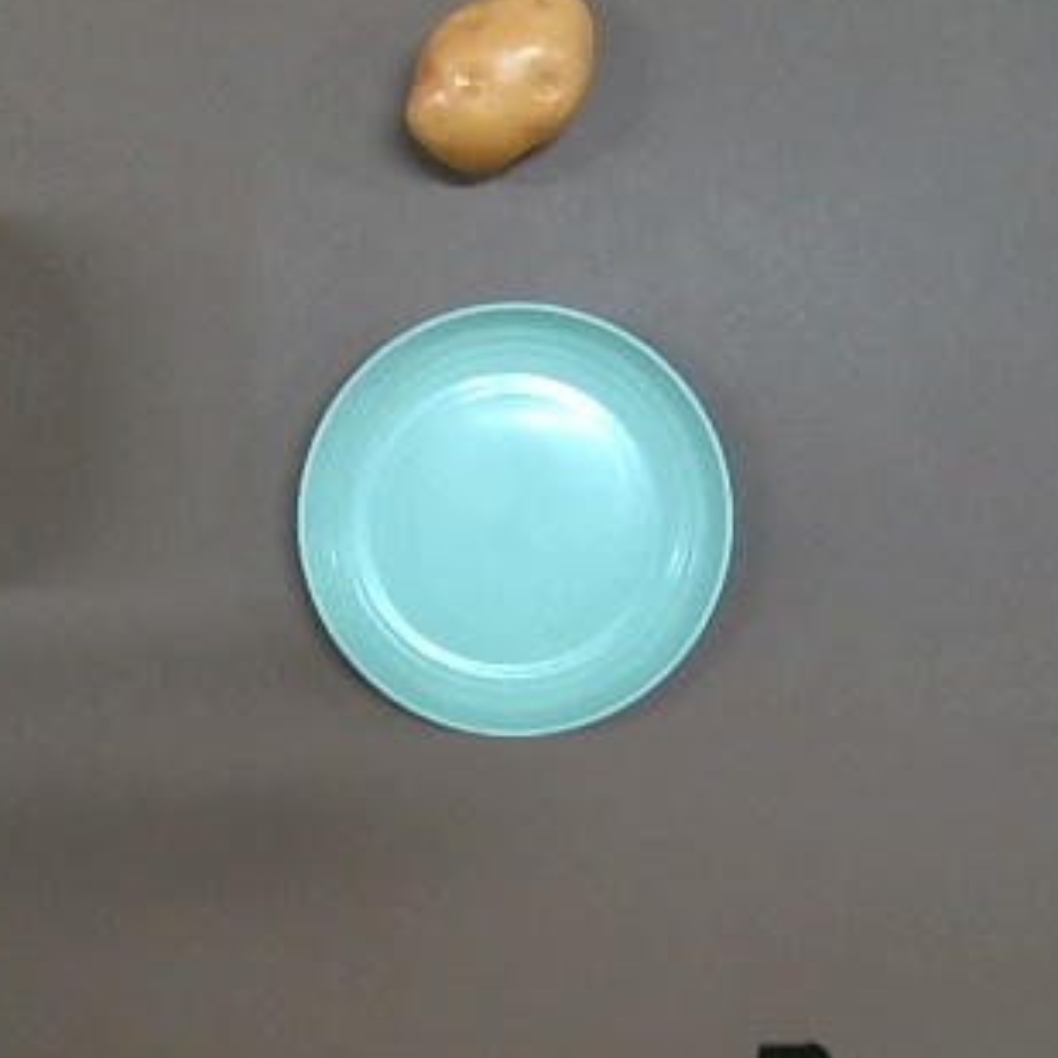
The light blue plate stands 0.019 m high.
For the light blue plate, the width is 0.198 m.
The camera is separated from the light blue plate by 0.619 m.
